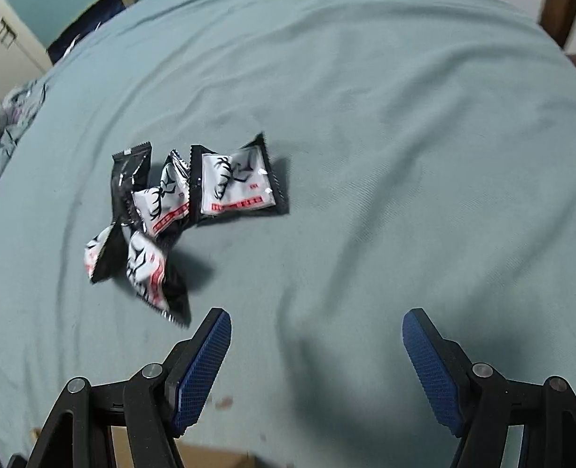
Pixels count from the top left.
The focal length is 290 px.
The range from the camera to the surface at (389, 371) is 14.6 cm.
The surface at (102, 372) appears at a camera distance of 19.5 cm.
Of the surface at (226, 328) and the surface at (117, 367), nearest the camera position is the surface at (226, 328).
